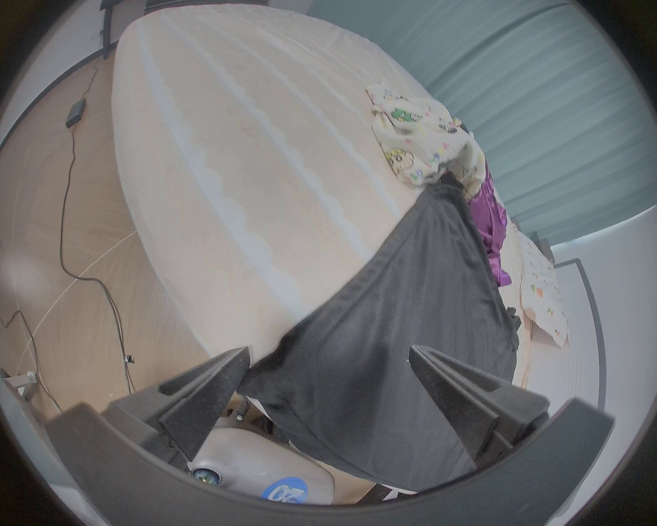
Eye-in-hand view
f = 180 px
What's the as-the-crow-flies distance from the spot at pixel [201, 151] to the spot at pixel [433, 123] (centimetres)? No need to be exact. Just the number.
28
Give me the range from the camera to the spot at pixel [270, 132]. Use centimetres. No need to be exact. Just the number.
14
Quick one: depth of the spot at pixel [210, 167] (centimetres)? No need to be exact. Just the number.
11
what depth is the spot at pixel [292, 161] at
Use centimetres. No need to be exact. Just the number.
14
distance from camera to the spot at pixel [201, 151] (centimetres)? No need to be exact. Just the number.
10
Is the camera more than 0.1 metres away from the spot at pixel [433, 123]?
Yes.
